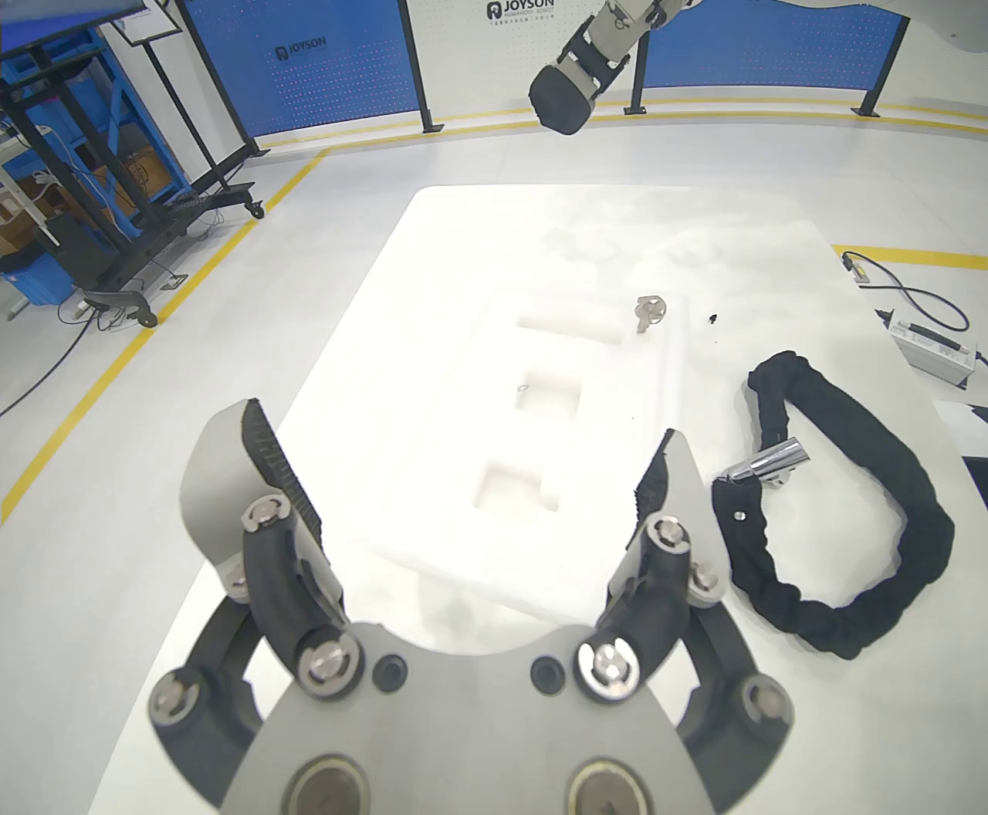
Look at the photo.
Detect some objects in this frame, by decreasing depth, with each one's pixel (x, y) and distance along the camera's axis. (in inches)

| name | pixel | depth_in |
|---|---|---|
| blue partition panel | [282, 65] | 96.7 |
| cardboard box | [144, 166] | 84.7 |
| black rolling stand | [101, 268] | 64.0 |
| white foam tray | [520, 478] | 10.6 |

